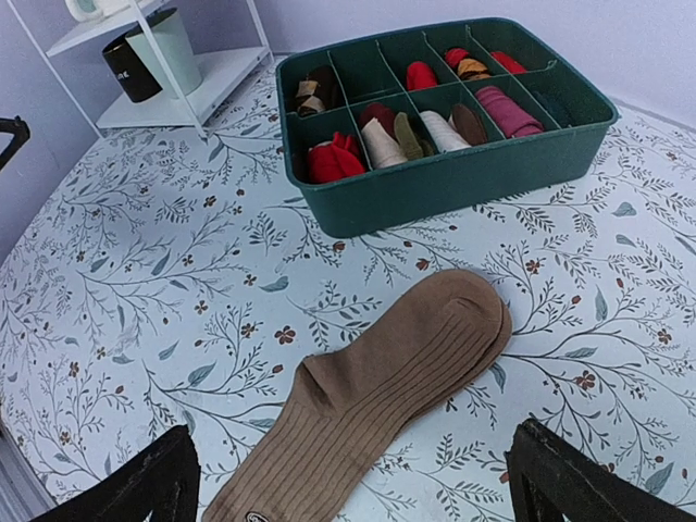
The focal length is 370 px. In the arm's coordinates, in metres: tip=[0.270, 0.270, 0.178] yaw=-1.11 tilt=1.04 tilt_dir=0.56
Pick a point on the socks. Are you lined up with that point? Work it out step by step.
Socks: pixel (380, 402)
Spot straight below the gripper: (398, 464)
Error right in the image ≈ -0.010 m
Error up in the image ≈ 0.044 m
Image right, in the arm's axes = (cos(yaw), sin(yaw)) = (cos(-1.11), sin(-1.11)) = (0.445, -0.896)
Image up, in the arm's axes = (-sin(yaw), cos(yaw)) = (0.896, 0.445)
Move = error right × image right + error up × image up = -0.010 × (0.445, -0.896) + 0.044 × (0.896, 0.445) = (0.035, 0.029) m
Goal = tip + move = (0.270, 0.270) + (0.035, 0.029) = (0.305, 0.299) m
Length of the move = √(0.035² + 0.029²) = 0.045 m
Lined up (within 0.02 m)? 0.045 ≥ 0.02, so no
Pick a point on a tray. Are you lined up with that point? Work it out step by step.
Tray: pixel (457, 185)
Spot straight below the gripper: (398, 464)
Error right in the image ≈ 0.070 m
Error up in the image ≈ 0.204 m
Image right, in the arm's axes = (cos(yaw), sin(yaw)) = (cos(-1.11), sin(-1.11)) = (0.445, -0.896)
Image up, in the arm's axes = (-sin(yaw), cos(yaw)) = (0.896, 0.445)
Move = error right × image right + error up × image up = 0.070 × (0.445, -0.896) + 0.204 × (0.896, 0.445) = (0.214, 0.028) m
Goal = tip + move = (0.270, 0.270) + (0.214, 0.028) = (0.484, 0.298) m
Length of the move = √(0.214² + 0.028²) = 0.216 m
Lined up (within 0.02 m)? 0.216 ≥ 0.02, so no
